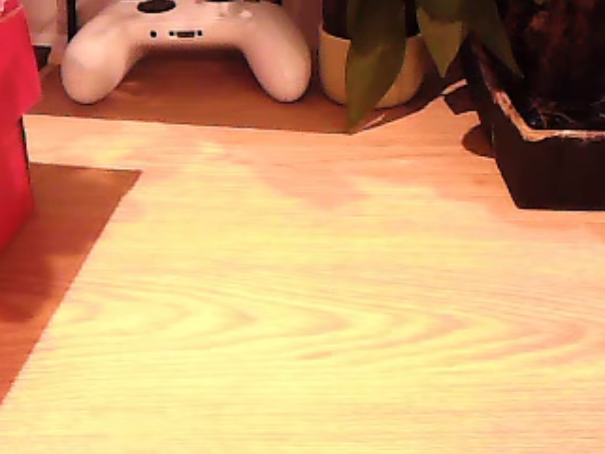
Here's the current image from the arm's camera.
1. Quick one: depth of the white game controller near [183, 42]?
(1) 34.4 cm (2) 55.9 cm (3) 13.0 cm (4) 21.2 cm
2
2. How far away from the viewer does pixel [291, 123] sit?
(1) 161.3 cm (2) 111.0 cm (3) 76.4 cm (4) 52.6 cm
4
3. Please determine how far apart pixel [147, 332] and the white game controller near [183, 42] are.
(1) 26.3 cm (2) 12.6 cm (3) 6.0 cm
1
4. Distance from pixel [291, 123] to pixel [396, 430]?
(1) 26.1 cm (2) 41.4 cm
1
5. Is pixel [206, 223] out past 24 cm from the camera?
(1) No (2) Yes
2
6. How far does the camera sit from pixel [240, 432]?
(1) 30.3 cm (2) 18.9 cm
1
